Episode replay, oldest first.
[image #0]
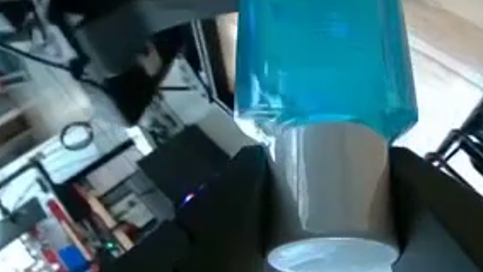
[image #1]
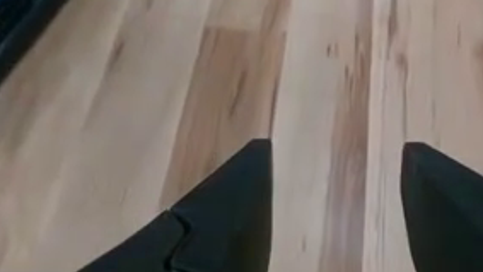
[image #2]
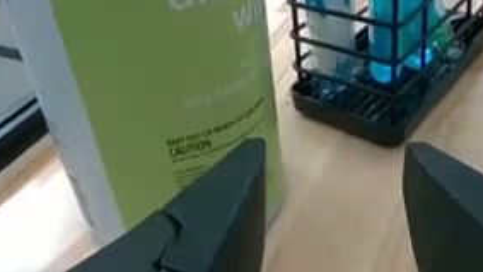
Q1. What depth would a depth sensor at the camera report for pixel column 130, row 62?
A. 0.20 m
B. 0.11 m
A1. A

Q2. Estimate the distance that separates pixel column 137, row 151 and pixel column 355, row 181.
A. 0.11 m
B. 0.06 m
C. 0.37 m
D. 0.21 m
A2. A

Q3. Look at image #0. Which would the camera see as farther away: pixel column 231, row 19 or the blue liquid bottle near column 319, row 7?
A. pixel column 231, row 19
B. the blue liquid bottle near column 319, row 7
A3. A

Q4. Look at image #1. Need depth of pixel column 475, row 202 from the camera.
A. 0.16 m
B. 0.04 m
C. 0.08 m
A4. C

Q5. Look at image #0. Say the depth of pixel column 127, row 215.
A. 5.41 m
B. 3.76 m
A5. B

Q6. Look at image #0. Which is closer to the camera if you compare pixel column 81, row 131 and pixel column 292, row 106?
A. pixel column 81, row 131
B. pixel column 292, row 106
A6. B

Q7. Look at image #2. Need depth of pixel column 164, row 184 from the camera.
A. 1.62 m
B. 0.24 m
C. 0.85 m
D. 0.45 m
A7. B

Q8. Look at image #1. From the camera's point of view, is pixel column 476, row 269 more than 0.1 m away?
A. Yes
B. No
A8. B

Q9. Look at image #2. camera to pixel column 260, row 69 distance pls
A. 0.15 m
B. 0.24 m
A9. B

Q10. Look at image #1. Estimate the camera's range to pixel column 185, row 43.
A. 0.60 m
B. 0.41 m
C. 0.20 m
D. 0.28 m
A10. D

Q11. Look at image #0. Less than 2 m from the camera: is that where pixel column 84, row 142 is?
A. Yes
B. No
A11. B

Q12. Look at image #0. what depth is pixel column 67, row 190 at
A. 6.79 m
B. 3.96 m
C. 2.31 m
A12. B

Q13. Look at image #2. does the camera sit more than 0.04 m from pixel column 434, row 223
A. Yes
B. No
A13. A

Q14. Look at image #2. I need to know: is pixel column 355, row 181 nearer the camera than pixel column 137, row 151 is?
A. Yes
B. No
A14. B

